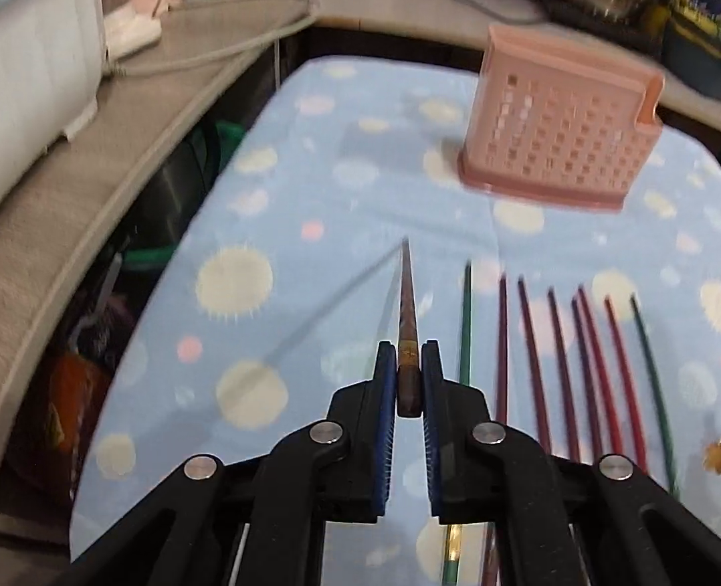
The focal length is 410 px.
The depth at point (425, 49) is 22.9 in.
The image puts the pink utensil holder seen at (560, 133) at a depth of 12.0 in.
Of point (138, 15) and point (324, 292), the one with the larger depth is point (138, 15).
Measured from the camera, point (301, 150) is 15.6 in away.
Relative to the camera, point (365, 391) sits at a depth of 3.8 in.
